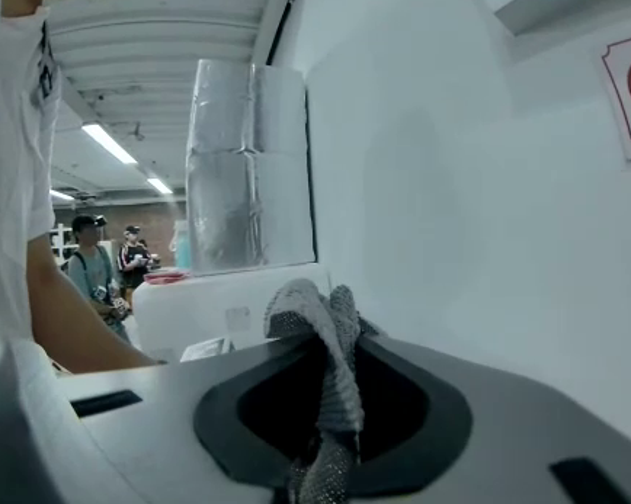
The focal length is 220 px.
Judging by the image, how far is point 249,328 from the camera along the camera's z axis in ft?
1.80

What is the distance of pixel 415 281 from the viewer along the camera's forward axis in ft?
1.09

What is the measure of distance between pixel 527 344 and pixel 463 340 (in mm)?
88

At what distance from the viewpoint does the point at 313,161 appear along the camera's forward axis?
666 mm

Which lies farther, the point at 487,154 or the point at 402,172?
the point at 402,172

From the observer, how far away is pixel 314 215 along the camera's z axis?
2.251 feet

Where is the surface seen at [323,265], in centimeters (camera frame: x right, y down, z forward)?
(2.3, 4.0, 65.7)

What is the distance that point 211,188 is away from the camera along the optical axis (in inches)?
22.58

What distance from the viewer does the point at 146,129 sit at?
222.2 centimetres

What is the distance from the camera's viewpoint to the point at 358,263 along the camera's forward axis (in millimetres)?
482

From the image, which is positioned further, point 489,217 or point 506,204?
point 489,217

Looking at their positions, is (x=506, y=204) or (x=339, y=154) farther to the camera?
(x=339, y=154)

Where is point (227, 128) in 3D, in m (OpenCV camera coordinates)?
(-0.275, -0.361, 0.577)

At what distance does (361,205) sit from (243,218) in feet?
1.13

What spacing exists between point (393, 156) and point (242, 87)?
57.8 cm

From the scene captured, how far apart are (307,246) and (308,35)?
86.9 cm

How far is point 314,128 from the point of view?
636 mm

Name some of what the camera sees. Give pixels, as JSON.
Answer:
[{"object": "cloth", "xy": [339, 384]}]
